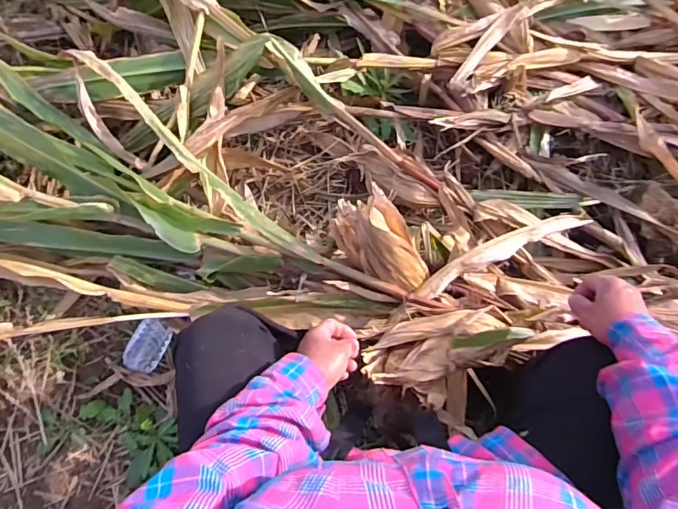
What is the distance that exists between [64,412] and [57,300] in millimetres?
209

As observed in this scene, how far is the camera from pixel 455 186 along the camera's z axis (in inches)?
36.03

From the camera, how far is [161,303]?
81.4cm

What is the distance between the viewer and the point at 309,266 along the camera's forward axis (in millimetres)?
767

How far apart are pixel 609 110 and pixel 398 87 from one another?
467 millimetres

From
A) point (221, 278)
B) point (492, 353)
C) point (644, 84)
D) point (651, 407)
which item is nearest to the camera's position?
point (651, 407)

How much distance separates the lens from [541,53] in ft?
3.276

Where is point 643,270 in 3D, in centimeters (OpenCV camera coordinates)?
(59.1, 3.2, 89.2)

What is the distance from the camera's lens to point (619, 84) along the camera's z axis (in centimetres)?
99.4

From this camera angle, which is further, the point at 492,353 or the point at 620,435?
the point at 492,353

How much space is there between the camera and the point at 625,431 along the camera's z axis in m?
0.425

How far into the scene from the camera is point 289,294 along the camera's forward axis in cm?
77.7

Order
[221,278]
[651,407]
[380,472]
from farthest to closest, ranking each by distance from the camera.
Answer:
[221,278] > [651,407] > [380,472]

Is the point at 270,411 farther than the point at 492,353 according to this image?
No

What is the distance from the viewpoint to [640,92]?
0.999 meters

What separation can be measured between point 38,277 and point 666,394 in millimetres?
893

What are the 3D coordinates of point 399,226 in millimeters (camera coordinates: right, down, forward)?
(92, -43, 716)

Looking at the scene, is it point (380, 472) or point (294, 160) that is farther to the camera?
point (294, 160)

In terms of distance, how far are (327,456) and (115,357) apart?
60.5 centimetres

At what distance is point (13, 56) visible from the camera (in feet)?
3.653

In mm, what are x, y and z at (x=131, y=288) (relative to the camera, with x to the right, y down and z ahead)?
(-355, 58, 845)

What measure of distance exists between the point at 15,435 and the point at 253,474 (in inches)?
28.72

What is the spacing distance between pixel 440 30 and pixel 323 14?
10.35 inches
